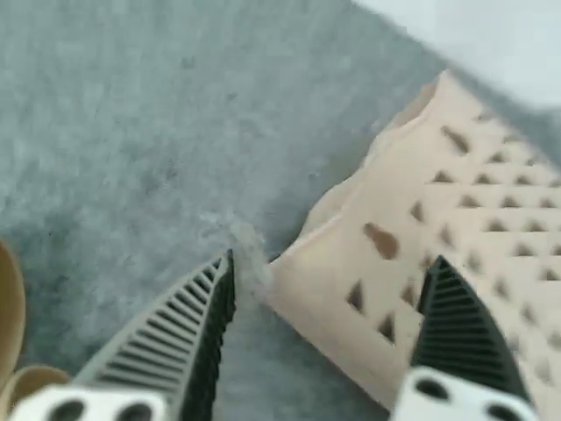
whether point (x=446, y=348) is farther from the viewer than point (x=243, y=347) no
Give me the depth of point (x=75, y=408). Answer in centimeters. 7 centimeters
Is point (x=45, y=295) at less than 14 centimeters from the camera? no
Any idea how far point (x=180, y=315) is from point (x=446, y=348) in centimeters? 6 centimeters
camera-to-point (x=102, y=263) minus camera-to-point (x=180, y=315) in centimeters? 12 centimeters
